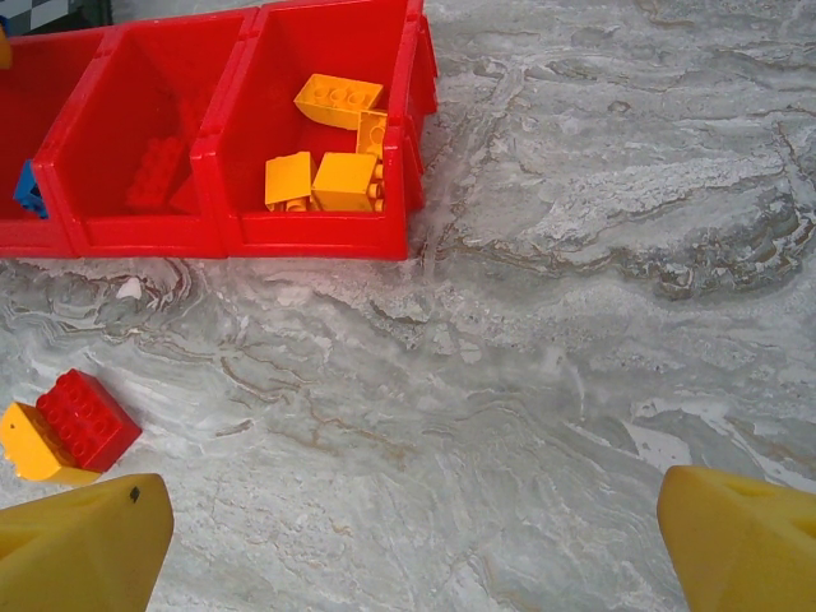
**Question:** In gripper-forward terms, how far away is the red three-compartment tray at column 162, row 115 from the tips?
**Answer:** 36.8 cm

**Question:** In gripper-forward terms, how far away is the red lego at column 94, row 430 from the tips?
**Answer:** 16.8 cm

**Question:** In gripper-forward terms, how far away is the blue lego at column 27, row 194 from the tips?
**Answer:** 31.2 cm

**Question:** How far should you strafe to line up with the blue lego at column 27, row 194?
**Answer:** 29.4 cm left

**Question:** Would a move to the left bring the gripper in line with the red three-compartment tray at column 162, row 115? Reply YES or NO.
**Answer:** YES

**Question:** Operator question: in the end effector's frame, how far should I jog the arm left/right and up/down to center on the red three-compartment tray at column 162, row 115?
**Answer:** 20.4 cm left / 4.1 cm up

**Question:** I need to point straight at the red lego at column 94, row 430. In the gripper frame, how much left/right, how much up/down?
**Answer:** 19.0 cm left / 12.2 cm down

